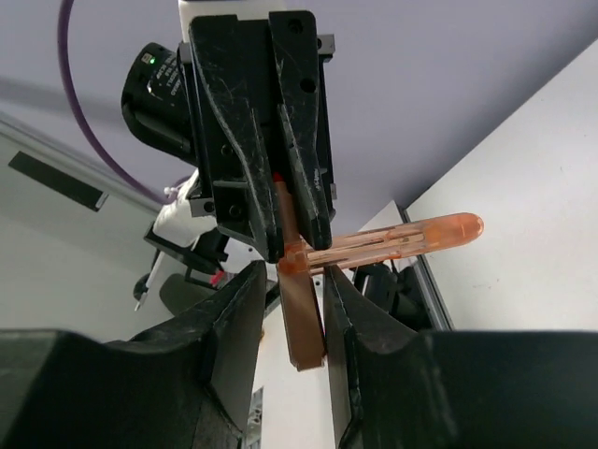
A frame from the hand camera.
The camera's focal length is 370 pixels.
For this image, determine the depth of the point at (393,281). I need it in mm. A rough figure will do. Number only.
549
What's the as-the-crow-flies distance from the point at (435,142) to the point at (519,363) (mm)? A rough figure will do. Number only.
770
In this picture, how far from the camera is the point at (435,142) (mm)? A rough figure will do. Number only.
742
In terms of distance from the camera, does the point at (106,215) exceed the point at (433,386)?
yes
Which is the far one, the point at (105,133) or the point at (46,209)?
point at (46,209)
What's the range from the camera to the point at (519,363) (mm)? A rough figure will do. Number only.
32
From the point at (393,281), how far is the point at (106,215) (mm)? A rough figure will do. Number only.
2504
